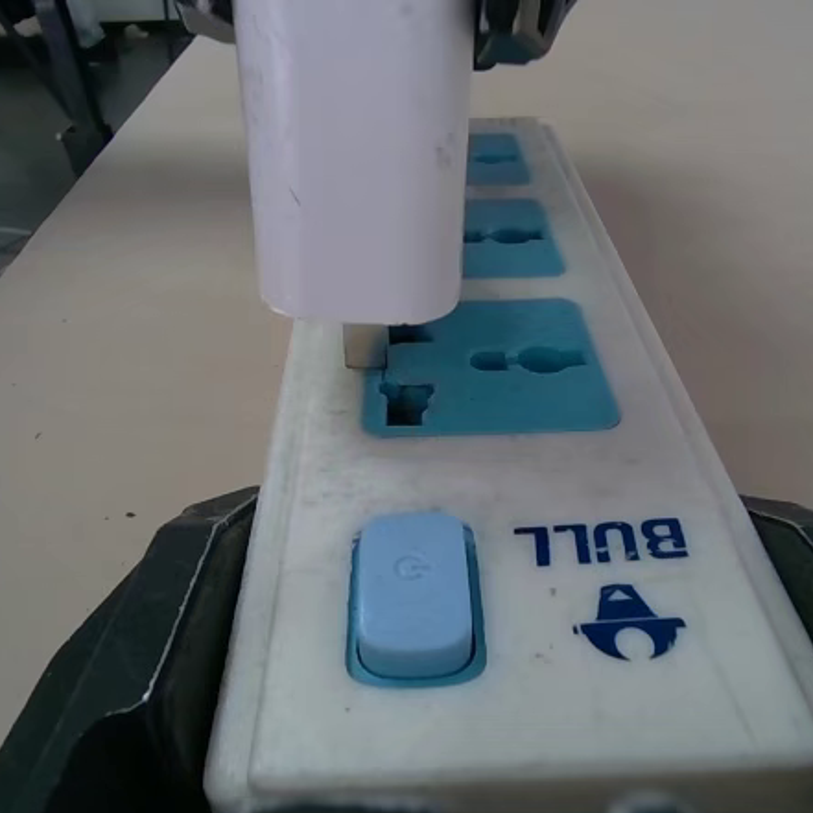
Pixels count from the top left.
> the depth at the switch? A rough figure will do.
69 mm
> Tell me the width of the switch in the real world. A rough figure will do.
11 mm
